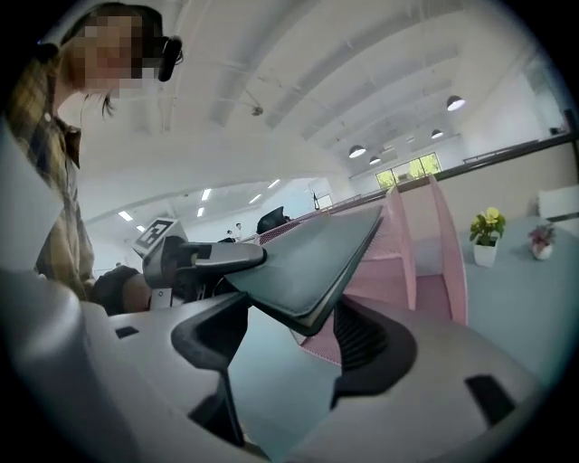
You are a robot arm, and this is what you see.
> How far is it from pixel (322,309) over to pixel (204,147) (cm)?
Best guess: 317.5 cm.
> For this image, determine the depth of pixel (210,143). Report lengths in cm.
The depth is 228.8 cm.
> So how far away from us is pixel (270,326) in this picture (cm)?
Estimated at 37.4 cm.
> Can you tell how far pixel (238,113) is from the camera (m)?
About 2.374 m from the camera.
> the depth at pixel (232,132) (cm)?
Around 259.1 cm.
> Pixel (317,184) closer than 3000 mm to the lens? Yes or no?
no
